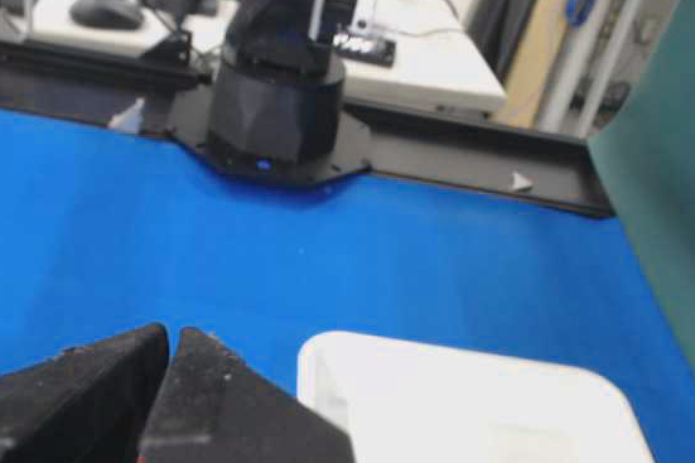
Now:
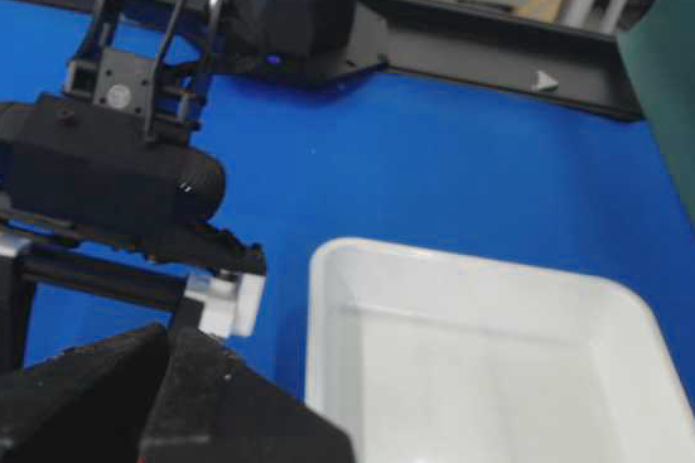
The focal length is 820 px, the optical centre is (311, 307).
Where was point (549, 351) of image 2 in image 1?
[531, 438]
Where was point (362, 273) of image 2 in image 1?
[349, 364]
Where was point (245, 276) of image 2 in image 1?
hidden
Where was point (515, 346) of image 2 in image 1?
[498, 434]
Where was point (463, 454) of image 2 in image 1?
out of view
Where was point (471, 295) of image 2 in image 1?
[454, 385]
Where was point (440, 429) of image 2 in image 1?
out of view
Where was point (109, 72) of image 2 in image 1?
moved
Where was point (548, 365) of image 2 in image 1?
[530, 452]
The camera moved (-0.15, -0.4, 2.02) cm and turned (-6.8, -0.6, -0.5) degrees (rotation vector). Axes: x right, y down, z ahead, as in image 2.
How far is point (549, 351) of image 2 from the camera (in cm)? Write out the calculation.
In image 1: (531, 438)
Lens distortion: small
With the camera's turn undone = (531, 438) rotated by (6.8, 0.6, 0.5) degrees = (537, 342)
Disparity in x = 537 - 549 = -12 px
Pixels from centre = 537 - 311 = 226 px
Depth = (focal length * move right - pixels from centre * move ahead) / disparity = (820 * (-0.15) - 226 * 2.02) / (-12) = (-123 - 456.52) / (-12) = -579.52 / (-12) = 48.3 cm
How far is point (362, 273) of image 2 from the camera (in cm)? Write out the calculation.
In image 1: (349, 364)
Lens distortion: small
With the camera's turn undone = (349, 364) rotated by (6.8, 0.6, 0.5) degrees = (357, 267)
Disparity in y = 267 - 273 = -6 px, too small to triangulate
Depth ≈ 48.4 cm
